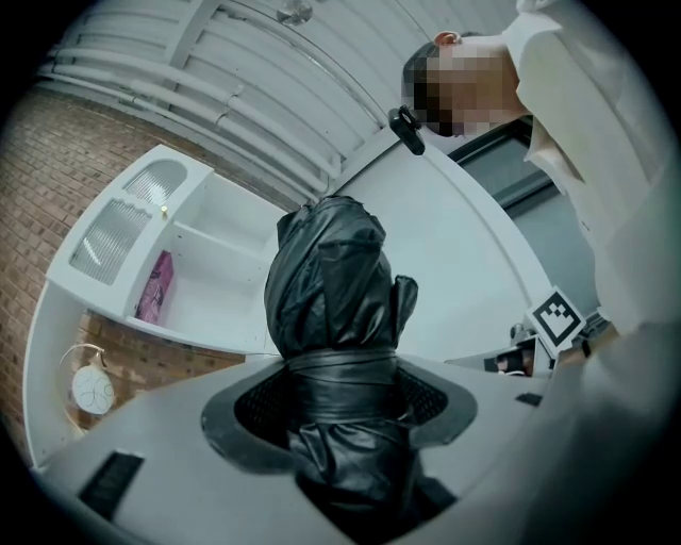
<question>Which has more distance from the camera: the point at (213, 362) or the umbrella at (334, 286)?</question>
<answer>point at (213, 362)</answer>
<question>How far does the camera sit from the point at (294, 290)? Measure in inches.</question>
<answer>3.4</answer>
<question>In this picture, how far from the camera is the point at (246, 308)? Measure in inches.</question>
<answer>27.1</answer>
